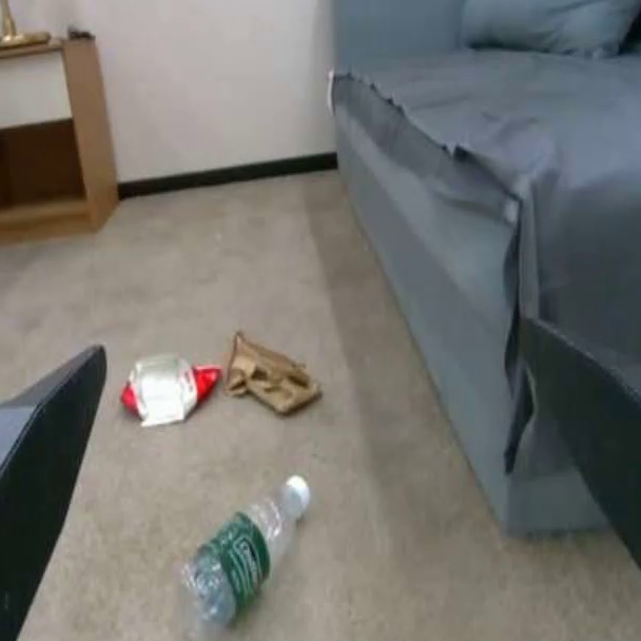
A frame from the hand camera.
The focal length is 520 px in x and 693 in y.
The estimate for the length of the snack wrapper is 117 millimetres.
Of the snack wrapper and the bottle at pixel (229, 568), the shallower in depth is the bottle.
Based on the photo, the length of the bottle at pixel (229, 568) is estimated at 176 millimetres.
